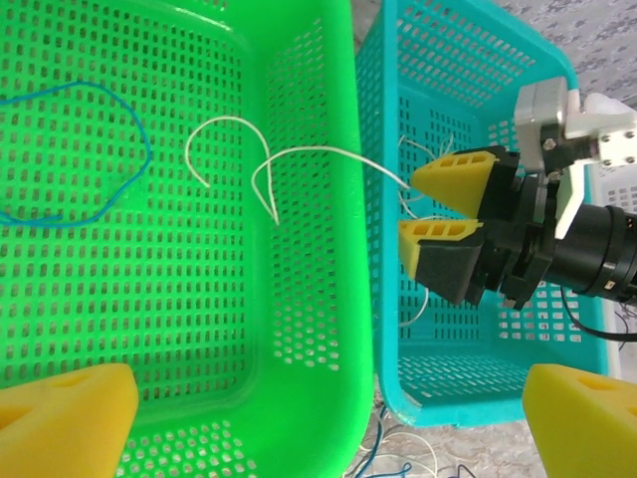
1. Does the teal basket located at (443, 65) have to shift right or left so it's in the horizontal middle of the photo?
left
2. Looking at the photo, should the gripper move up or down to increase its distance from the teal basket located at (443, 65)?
down
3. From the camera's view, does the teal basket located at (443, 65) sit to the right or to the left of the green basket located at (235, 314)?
right
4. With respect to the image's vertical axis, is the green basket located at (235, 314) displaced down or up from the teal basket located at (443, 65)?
down
